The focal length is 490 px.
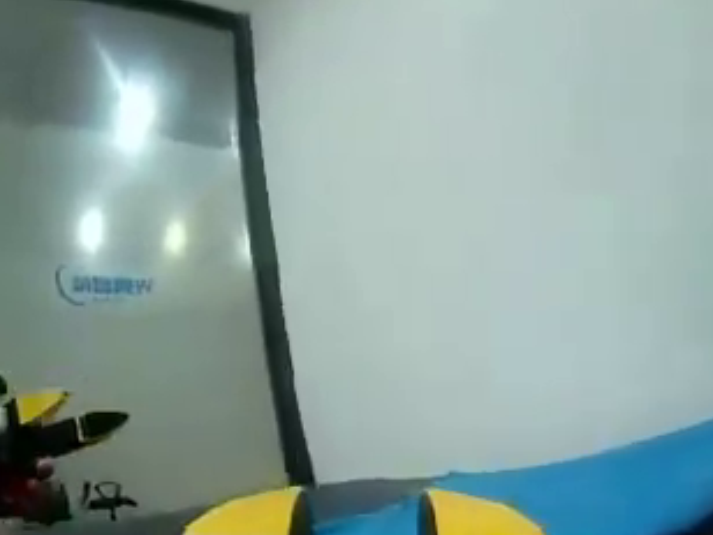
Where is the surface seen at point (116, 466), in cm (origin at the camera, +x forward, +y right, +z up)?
(93.8, -53.9, -44.4)

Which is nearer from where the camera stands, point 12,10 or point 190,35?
point 12,10

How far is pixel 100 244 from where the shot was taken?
42.93 inches

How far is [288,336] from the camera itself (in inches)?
49.98

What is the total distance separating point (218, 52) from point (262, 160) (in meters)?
0.482

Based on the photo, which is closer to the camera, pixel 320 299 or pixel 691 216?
pixel 691 216

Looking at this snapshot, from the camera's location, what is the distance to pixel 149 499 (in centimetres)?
95.3

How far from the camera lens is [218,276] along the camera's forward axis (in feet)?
4.146

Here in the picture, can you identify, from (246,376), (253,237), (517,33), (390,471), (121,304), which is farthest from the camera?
(253,237)

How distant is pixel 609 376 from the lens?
603 millimetres

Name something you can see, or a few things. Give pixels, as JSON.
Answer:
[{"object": "glass partition", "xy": [28, 223]}]

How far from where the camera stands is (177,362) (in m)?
1.115

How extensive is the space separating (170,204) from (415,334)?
75.5 centimetres

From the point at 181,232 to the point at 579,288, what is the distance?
0.985m

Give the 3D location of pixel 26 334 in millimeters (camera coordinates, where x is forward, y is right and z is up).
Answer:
(910, -740, -150)

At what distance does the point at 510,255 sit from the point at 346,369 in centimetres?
48.6

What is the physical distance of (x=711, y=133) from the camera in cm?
48.7

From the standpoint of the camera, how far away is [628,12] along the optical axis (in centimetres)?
57.1
